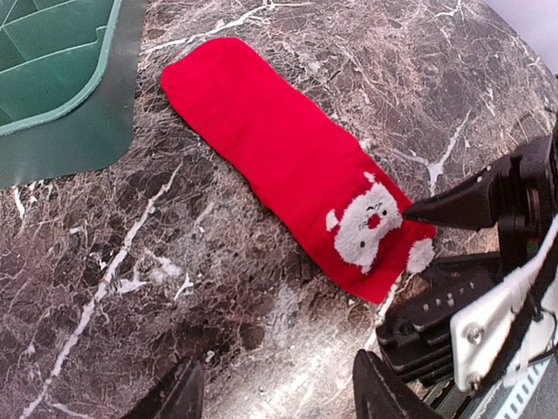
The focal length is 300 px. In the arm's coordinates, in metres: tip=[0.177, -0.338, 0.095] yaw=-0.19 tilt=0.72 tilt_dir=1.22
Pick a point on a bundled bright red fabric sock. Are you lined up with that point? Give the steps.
Bundled bright red fabric sock: pixel (309, 170)
Where the gripper would land if it went straight down: (257, 336)
Error right in the picture ~ 0.033 m
Error up in the picture ~ 0.103 m
Picture right, in the arm's axes = (cos(yaw), sin(yaw)) = (cos(-0.19), sin(-0.19)) = (0.982, -0.189)
Picture up, in the arm's axes = (-sin(yaw), cos(yaw)) = (0.189, 0.982)
Move = error right * picture right + error up * picture up = 0.033 * (0.982, -0.189) + 0.103 * (0.189, 0.982) = (0.052, 0.095) m
Goal = tip + move = (0.177, -0.338) + (0.052, 0.095) = (0.229, -0.243) m
Distance to move = sqrt(0.052**2 + 0.095**2) = 0.108 m
Lined up (within 0.02 m)? 0.108 >= 0.02, so no
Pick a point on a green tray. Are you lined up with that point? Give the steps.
Green tray: pixel (68, 52)
Where the gripper would land if it went straight down: (257, 336)
Error right in the picture ~ -0.122 m
Error up in the picture ~ 0.156 m
Picture right, in the arm's axes = (cos(yaw), sin(yaw)) = (cos(-0.19), sin(-0.19)) = (0.982, -0.189)
Picture up, in the arm's axes = (-sin(yaw), cos(yaw)) = (0.189, 0.982)
Move = error right * picture right + error up * picture up = -0.122 * (0.982, -0.189) + 0.156 * (0.189, 0.982) = (-0.090, 0.176) m
Goal = tip + move = (0.177, -0.338) + (-0.090, 0.176) = (0.087, -0.162) m
Distance to move = sqrt((-0.090)**2 + 0.176**2) = 0.198 m
Lined up (within 0.02 m)? 0.198 >= 0.02, so no
